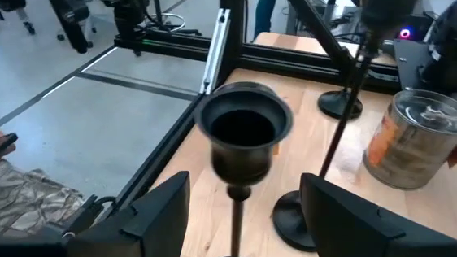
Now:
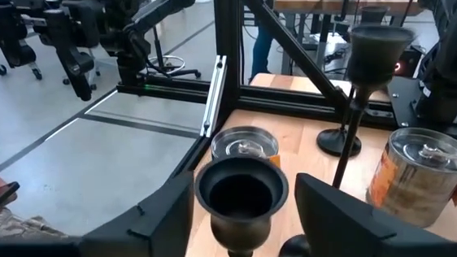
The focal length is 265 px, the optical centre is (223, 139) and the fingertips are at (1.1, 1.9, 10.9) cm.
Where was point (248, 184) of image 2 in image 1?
[251, 120]
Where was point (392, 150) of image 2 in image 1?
[394, 110]
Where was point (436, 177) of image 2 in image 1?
[435, 139]
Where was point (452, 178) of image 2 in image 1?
[451, 140]
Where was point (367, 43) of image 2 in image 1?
out of view
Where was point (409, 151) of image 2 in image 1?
[411, 113]
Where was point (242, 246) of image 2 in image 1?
[242, 180]
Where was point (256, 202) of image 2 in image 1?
[259, 139]
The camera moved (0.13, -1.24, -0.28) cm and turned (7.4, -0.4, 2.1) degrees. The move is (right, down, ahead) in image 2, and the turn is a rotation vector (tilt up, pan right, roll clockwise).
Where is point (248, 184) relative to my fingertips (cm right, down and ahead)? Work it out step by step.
Same point in image 1: (251, 120)
Lens distortion: small
With the camera's turn undone = (251, 120) rotated by (-7.4, 0.4, -2.1) degrees = (253, 153)
Parallax in y = 153 − 184 = -31 px
Pixels from centre = 153 − 139 = 14 px
Depth = (focal length × move down − pixels from centre × move ahead) / parallax = (265 × (-1.24) − 14 × (-0.28)) / (-31) = (-328.6 − (-3.92)) / (-31) = -324.68 / (-31) = 10.5 cm
Right of the camera = (x − centre x) × depth / focal length = (248 − 223) × 10.5 / 265 = 1.0 cm
Down from the camera = (y − centre y) × depth / focal length = (184 − 139) × 10.5 / 265 = 1.8 cm
Offset = (right, down, depth) − fingertips = (1.0, 1.8, 10.5) − (1.1, 1.9, 10.9) = (-0.1, -0.1, -0.4) cm
Is that point where the fingertips would close? yes
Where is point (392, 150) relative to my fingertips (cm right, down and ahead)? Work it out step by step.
Same point in image 1: (394, 110)
Lens distortion: small
With the camera's turn undone = (394, 110) rotated by (-7.4, 0.4, -2.1) degrees = (395, 138)
Parallax in y = 138 − 150 = -12 px
Pixels from centre = 138 − 139 = -1 px
Depth = (focal length × move down − pixels from centre × move ahead) / parallax = (265 × (-1.24) − (-1) × (-0.28)) / (-12) = (-328.6 − 0.28) / (-12) = -328.88 / (-12) = 27.4 cm
Right of the camera ≈ 17.7 cm
Down from the camera ≈ 1.1 cm
Offset = (right, down, depth) − fingertips = (17.7, 1.1, 27.4) − (1.1, 1.9, 10.9) = (16.6, -0.8, 16.5) cm
Is that point where the fingertips would close? no
